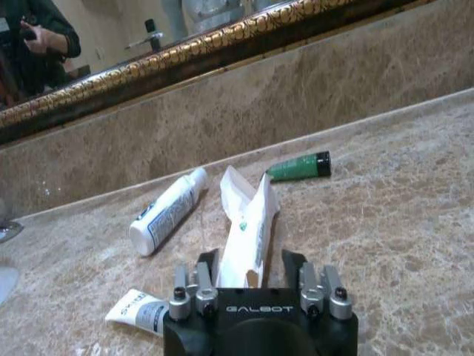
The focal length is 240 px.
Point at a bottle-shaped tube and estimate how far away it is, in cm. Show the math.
Position in the image: (166, 211)
Opposite edges: (134, 245), (207, 172)
Size in pixels = √((207 − 134)² + (245 − 172)²) = 103 px
Actual size ≈ 14.1 cm
Depth = focal length × actual size ÷ size in pixels = 240 × 14.1 ÷ 103 = 32.9 cm
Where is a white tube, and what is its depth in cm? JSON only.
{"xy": [137, 310], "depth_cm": 22.0}
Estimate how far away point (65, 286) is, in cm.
30.5
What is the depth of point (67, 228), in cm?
44.0
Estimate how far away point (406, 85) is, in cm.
42.3
